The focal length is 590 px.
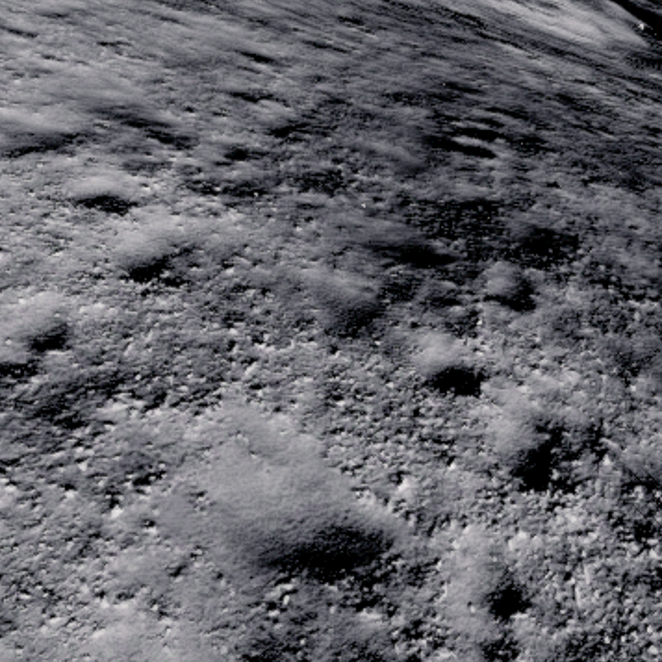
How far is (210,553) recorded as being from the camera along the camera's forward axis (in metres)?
4.24

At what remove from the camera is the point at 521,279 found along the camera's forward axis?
8.23 metres

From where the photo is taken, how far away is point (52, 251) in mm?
5336

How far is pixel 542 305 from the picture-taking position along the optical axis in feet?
26.0

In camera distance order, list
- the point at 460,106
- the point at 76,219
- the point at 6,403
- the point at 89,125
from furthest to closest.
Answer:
the point at 460,106
the point at 89,125
the point at 76,219
the point at 6,403

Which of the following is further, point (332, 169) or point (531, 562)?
point (332, 169)

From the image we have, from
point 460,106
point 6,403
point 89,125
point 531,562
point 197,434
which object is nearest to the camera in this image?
point 6,403

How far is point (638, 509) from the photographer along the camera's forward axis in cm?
621

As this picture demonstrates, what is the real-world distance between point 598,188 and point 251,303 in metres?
8.73

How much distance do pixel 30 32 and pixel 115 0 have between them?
2.68 meters

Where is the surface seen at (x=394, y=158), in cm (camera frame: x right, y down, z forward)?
(96, -283, 966)

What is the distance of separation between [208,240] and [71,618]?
398 cm

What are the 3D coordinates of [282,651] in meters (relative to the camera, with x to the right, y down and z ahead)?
(-0.35, 2.04, 4.05)

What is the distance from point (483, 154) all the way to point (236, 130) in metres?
4.94

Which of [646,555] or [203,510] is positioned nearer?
[203,510]

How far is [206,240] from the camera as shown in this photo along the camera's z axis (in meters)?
6.42

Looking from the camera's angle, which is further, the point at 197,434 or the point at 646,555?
the point at 646,555

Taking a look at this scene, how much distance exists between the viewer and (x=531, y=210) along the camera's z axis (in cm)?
999

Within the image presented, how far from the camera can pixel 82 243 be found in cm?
556

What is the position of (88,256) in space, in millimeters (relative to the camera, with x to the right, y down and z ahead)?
(-2403, -737, 5495)

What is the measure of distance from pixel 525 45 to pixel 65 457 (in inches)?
867

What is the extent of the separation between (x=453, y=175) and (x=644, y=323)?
3.46 m

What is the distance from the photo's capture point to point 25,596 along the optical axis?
354 cm
